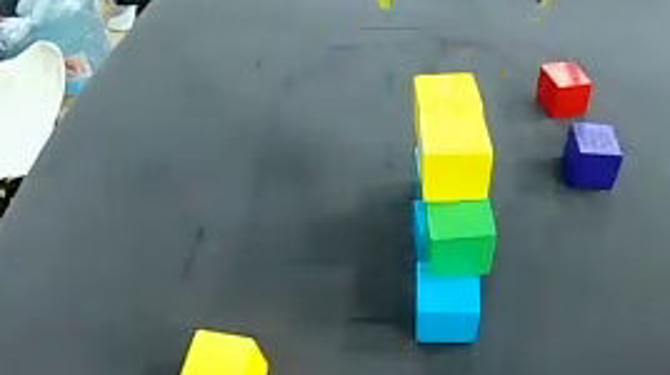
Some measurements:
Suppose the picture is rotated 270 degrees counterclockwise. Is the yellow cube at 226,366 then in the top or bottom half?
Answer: Top.
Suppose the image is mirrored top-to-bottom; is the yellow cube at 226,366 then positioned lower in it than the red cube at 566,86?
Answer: No.
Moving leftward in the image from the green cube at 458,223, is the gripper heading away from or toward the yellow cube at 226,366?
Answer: Toward.
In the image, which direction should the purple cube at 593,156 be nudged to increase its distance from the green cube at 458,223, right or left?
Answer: Right.
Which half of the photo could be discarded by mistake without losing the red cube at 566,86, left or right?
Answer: Left.
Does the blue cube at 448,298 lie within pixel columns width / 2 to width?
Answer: Yes.
